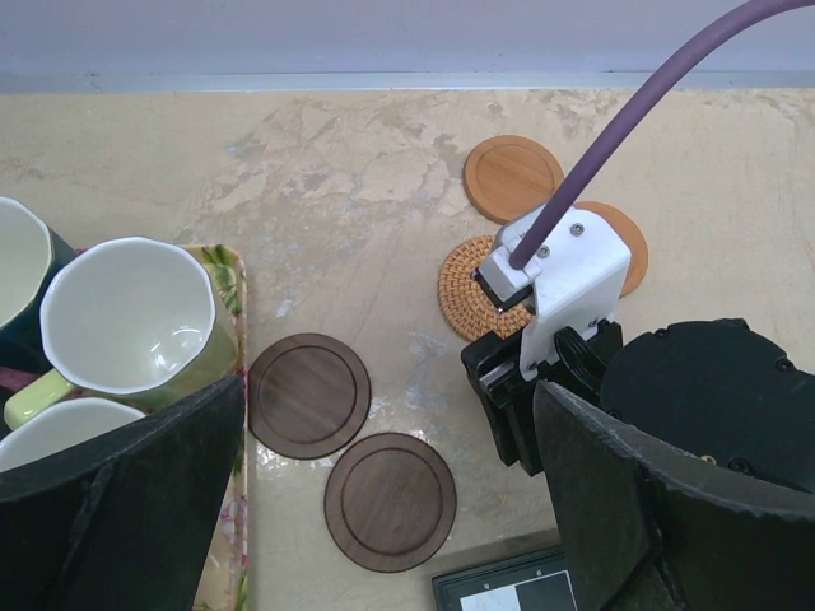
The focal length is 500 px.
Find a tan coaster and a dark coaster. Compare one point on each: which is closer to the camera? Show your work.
Tan coaster: pixel (513, 175), depth ≈ 43.3 cm
Dark coaster: pixel (310, 382), depth ≈ 35.6 cm
Comparison: 35.6 < 43.3
Closer: dark coaster
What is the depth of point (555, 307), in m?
0.209
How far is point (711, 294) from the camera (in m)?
0.422
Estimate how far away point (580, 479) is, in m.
0.108
